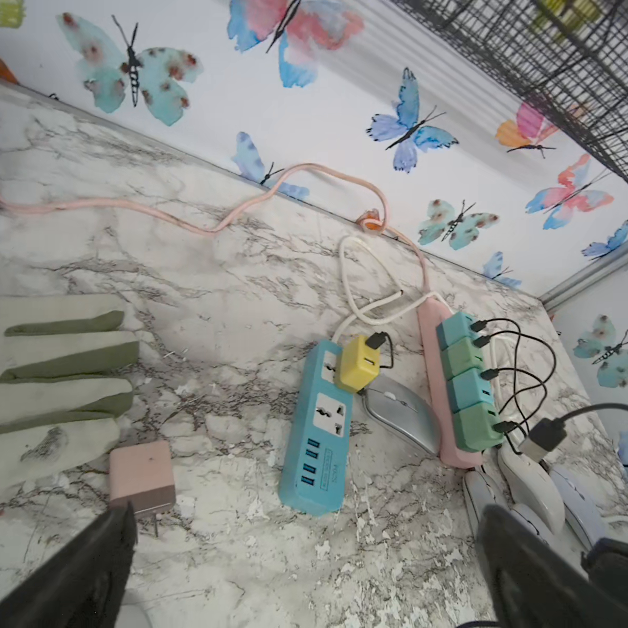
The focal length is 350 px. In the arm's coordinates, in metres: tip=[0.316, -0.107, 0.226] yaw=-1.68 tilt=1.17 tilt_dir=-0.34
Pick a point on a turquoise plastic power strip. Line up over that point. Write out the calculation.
Turquoise plastic power strip: pixel (313, 472)
Spot straight below the gripper: (153, 571)
Gap right in the picture ≈ 0.113 m
Gap up in the picture ≈ 0.068 m
Picture right, in the arm's axes = (cos(yaw), sin(yaw)) = (cos(-1.68), sin(-1.68)) = (-0.109, -0.994)
Picture up, in the arm's axes = (-sin(yaw), cos(yaw)) = (0.994, -0.109)
Move = gap right × picture right + gap up × picture up = 0.113 × (-0.109, -0.994) + 0.068 × (0.994, -0.109) = (0.055, -0.120) m
Goal = tip + move = (0.316, -0.107) + (0.055, -0.120) = (0.371, -0.227) m
Length of the move = √(0.055² + (-0.120)²) = 0.132 m
Lined up before the move (within 0.02 m)? 0.132 ≥ 0.02, so no
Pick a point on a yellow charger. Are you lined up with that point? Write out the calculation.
Yellow charger: pixel (359, 356)
Spot straight below the gripper: (153, 571)
Gap right in the picture ≈ 0.140 m
Gap up in the picture ≈ 0.160 m
Picture right, in the arm's axes = (cos(yaw), sin(yaw)) = (cos(-1.68), sin(-1.68)) = (-0.109, -0.994)
Picture up, in the arm's axes = (-sin(yaw), cos(yaw)) = (0.994, -0.109)
Move = gap right × picture right + gap up × picture up = 0.140 × (-0.109, -0.994) + 0.160 × (0.994, -0.109) = (0.144, -0.157) m
Goal = tip + move = (0.316, -0.107) + (0.144, -0.157) = (0.460, -0.264) m
Length of the move = √(0.144² + (-0.157)²) = 0.213 m
Lined up (within 0.02 m)? 0.213 ≥ 0.02, so no
